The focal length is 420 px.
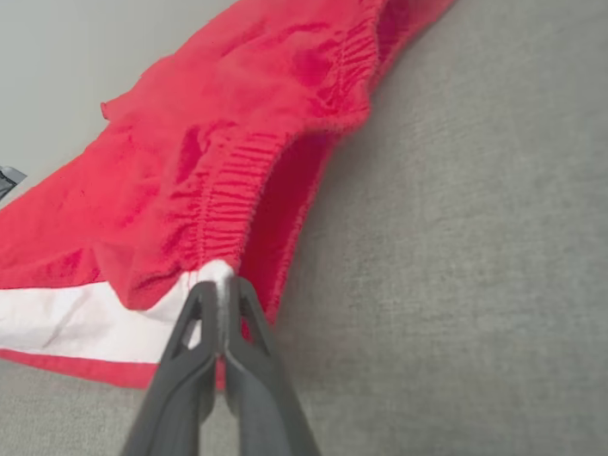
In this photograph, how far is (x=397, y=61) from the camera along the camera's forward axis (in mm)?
180

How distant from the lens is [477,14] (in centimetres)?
17.1

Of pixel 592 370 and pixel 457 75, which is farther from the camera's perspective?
pixel 457 75

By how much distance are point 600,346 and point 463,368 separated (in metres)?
0.028

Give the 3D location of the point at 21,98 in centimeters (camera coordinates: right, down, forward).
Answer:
(-51.6, -24.2, 70.9)

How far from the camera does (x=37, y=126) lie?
778 mm

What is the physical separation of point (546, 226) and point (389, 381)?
0.056m

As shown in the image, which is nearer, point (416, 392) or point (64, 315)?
point (416, 392)

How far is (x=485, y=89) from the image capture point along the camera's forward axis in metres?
0.151

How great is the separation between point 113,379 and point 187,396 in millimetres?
124

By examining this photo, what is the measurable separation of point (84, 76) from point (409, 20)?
0.644 m

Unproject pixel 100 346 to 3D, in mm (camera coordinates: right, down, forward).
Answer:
(-89, 52, 171)

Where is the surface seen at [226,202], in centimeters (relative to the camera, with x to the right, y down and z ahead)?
(-2.3, -0.8, 12.8)

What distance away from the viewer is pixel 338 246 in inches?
5.87

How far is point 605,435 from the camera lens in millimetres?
94

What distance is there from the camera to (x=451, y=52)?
0.551 ft

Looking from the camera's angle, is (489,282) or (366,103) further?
(366,103)

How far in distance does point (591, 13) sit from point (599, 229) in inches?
2.90

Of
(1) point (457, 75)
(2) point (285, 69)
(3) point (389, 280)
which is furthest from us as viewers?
(2) point (285, 69)

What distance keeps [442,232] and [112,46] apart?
0.641 m

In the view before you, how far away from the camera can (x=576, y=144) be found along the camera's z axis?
0.127 m

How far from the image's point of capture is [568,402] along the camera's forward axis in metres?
0.100

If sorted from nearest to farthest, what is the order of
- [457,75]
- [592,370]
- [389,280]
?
[592,370] < [389,280] < [457,75]
